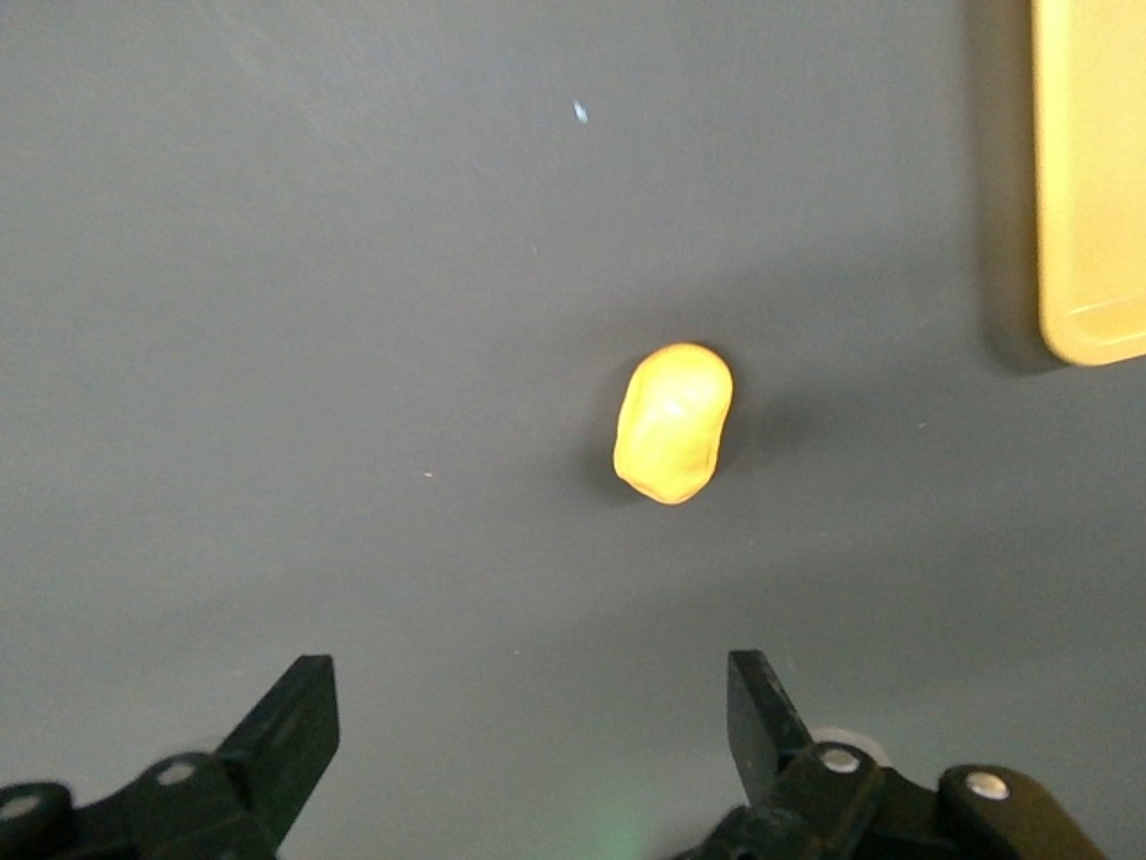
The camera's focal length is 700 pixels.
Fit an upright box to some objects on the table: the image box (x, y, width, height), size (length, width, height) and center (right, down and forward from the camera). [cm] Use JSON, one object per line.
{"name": "yellow toy potato", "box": [614, 342, 118, 163], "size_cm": [8.7, 5.7, 4.3], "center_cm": [5.6, -0.7, 40.5]}

